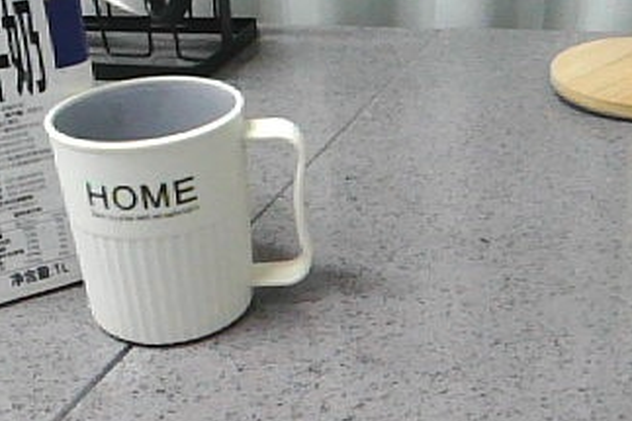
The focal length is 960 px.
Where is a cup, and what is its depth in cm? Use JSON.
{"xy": [147, 149], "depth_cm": 36.9}
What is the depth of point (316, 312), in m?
0.435
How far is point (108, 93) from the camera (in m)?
0.426
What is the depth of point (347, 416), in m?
0.370
